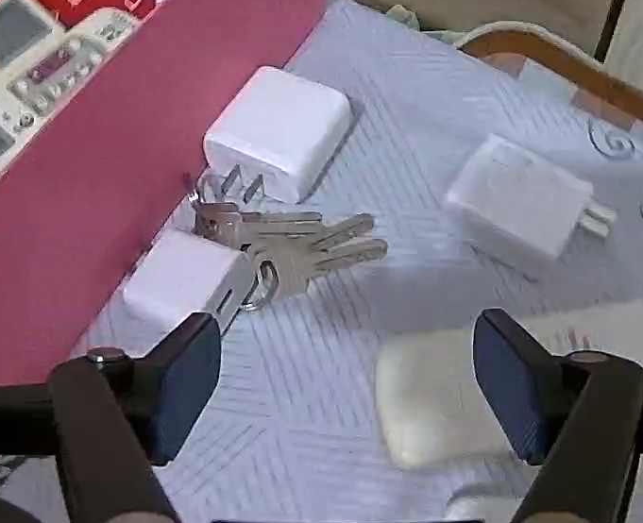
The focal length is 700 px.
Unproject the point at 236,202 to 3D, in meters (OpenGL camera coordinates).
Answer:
(-0.041, 0.028, -0.338)

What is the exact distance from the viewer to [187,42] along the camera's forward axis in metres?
0.287

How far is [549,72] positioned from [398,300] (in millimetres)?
496

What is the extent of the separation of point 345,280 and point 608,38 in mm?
508

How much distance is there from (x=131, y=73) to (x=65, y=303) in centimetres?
10.1

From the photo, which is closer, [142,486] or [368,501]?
[142,486]

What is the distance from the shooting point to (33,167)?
0.764 feet

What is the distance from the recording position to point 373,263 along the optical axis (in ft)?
1.039

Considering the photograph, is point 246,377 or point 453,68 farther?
point 453,68

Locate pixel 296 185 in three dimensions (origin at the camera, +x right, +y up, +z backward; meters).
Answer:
(-0.011, 0.035, -0.320)

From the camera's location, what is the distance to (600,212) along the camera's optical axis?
0.320 meters

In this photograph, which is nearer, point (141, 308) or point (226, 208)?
point (141, 308)

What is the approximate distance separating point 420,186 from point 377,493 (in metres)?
0.148

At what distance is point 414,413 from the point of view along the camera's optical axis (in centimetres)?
26.7

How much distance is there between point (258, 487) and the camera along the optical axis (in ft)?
0.888

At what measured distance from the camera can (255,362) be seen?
29.7 centimetres

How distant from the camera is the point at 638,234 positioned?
1.037ft

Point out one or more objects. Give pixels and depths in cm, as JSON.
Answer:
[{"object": "patterned cloth", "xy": [547, 128], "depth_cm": 34.9}, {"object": "pink box", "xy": [131, 194], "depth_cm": 29.9}]
